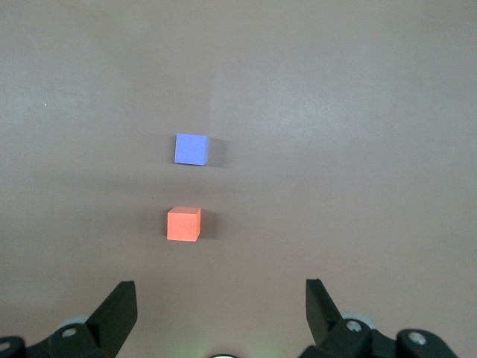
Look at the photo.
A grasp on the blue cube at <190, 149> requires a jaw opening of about 67 millimeters.
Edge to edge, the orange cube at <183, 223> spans 68 millimeters.
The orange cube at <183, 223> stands 66 millimeters high.
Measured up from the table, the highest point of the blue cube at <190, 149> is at 59 millimeters.
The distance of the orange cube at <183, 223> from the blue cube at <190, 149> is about 155 millimeters.
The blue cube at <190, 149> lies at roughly 594 millimeters from the camera.
